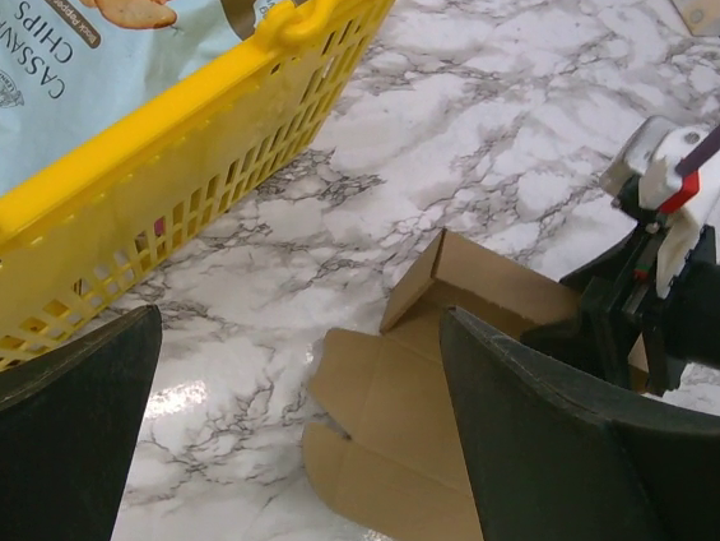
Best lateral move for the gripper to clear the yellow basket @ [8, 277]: right.
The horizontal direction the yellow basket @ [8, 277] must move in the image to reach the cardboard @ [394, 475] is right.
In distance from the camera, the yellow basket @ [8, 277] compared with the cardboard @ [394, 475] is closer.
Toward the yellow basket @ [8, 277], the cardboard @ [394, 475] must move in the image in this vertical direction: up.
